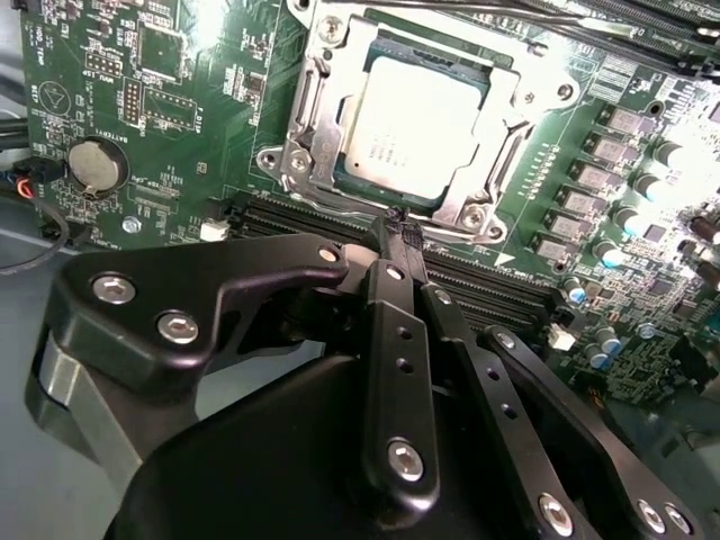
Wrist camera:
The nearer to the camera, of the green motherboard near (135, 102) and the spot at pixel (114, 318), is the spot at pixel (114, 318).
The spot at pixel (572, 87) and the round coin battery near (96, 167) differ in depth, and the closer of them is the spot at pixel (572, 87).
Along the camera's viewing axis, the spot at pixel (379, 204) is seventeen centimetres out.
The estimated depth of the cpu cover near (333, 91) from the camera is fifteen centimetres.
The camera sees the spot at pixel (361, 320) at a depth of ten centimetres.
